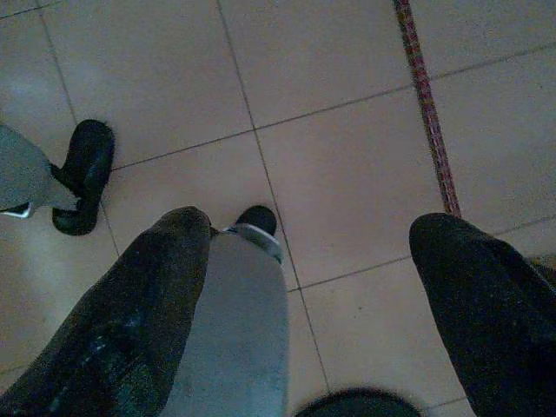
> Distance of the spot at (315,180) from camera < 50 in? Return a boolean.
true
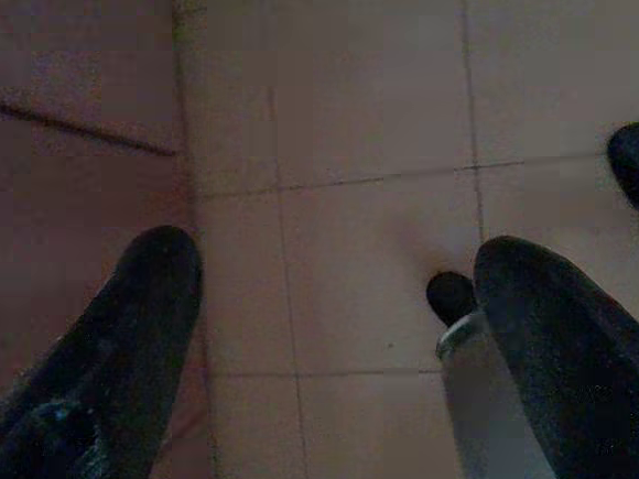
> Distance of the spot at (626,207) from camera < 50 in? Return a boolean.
true
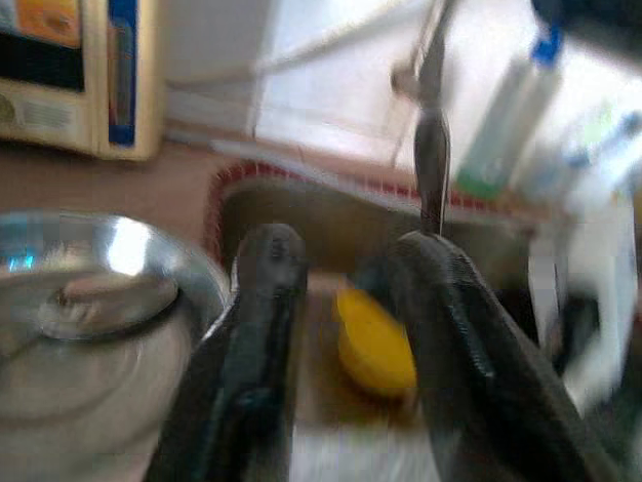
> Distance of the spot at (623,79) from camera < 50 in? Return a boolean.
true
